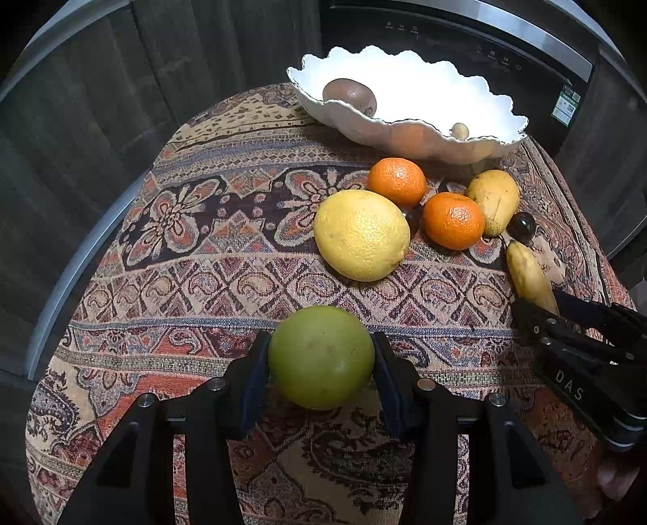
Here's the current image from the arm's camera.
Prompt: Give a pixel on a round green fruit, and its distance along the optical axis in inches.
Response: (321,363), 3.4 inches

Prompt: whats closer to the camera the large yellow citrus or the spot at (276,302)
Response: the large yellow citrus

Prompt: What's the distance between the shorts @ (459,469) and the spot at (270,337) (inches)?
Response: not found

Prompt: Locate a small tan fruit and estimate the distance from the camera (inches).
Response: (460,130), 8.4 inches

